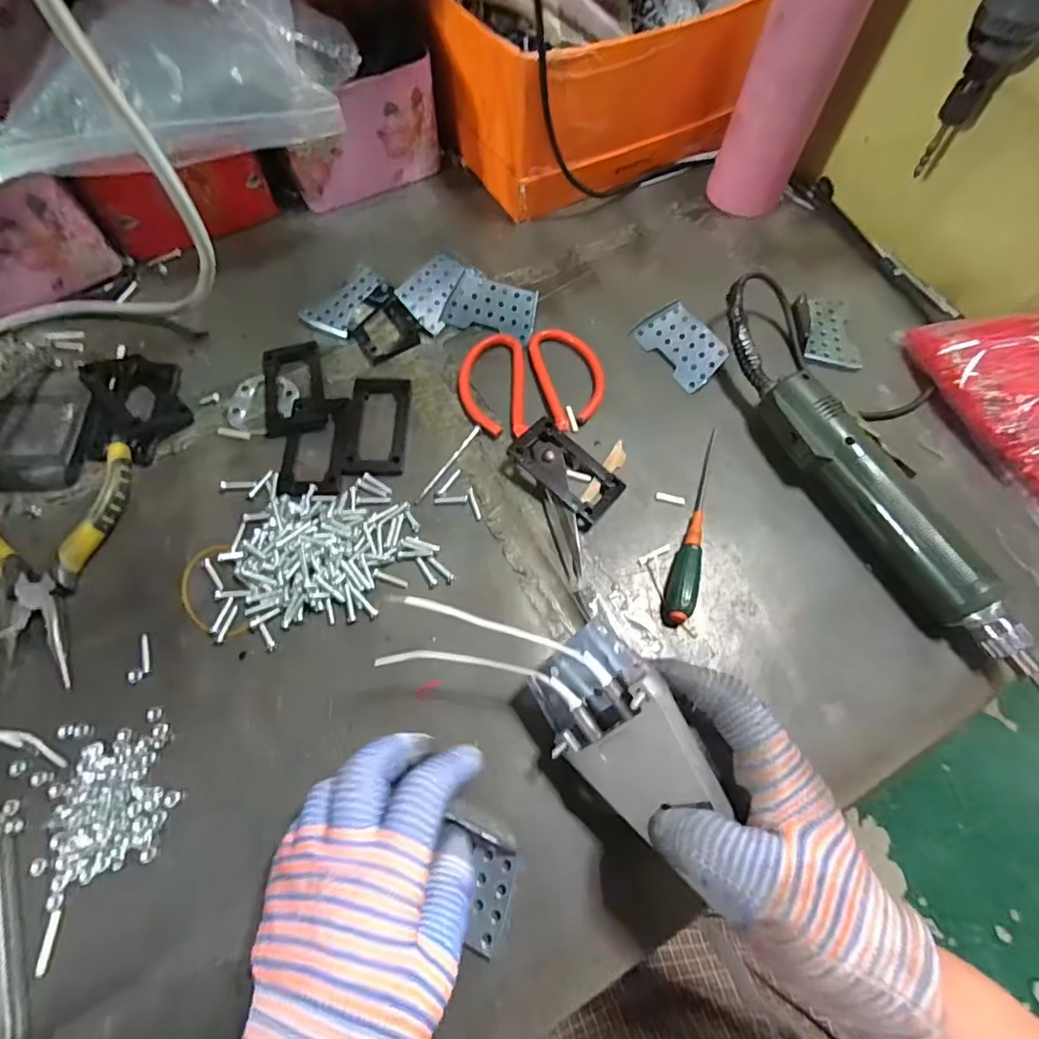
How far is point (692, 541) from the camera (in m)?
0.349
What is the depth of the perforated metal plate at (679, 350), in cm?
41.7
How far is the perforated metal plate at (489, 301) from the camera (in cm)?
42.9
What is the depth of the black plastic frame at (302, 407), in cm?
39.7
